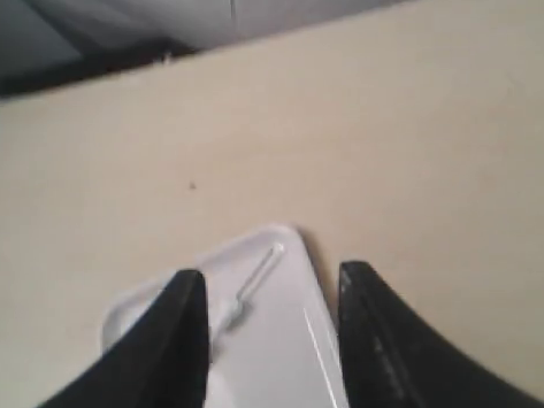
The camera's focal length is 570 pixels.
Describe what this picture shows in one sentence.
Two dark gripper fingers are held over a shallow pale tray with a thin, light-coloured object in it, on a light brown surface.
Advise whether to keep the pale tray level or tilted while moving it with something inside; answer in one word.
Level
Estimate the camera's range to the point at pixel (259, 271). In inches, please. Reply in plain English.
The camera sees the point at pixel (259, 271) at a depth of 18.0 inches.
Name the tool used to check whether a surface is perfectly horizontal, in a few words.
a spirit level
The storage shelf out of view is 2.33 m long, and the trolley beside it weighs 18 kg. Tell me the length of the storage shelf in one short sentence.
The storage shelf is 2.33 m long.
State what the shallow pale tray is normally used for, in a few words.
holding or carrying small items
